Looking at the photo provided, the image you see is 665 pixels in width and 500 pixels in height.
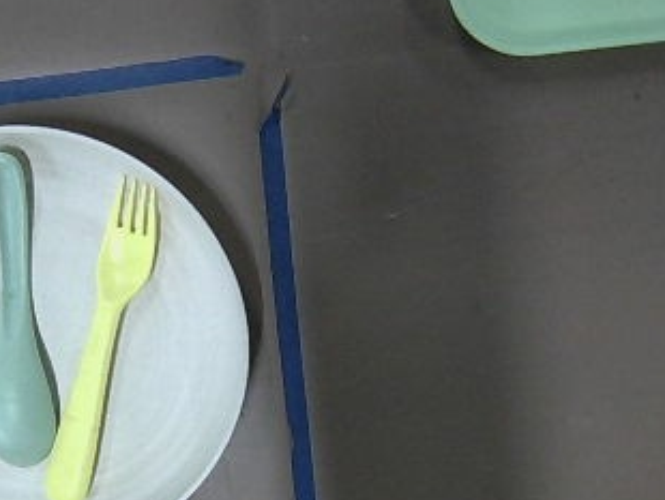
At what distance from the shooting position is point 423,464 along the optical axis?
0.489 m

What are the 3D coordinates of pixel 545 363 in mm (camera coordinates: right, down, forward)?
(100, 54, 485)

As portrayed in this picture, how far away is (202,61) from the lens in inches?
17.77

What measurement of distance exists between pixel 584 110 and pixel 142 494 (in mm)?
272

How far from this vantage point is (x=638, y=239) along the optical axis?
0.478 metres

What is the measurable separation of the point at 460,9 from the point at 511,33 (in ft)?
0.083

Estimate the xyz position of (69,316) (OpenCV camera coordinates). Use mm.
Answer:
(-124, 31, 463)

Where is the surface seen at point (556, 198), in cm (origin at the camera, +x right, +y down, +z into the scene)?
(10.0, -2.3, 47.2)

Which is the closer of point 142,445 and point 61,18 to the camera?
point 61,18

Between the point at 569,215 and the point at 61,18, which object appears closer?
the point at 61,18

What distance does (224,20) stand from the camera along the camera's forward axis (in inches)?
17.68

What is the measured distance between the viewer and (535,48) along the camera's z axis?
1.487ft

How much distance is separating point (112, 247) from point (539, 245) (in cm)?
19.5

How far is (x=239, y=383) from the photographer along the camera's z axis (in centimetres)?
46.6

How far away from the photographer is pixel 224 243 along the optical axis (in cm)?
46.6

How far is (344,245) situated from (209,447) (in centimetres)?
11.5

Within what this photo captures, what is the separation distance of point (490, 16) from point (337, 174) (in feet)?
0.308

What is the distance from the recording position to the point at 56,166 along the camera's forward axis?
44.9cm

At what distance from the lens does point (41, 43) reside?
0.445 meters
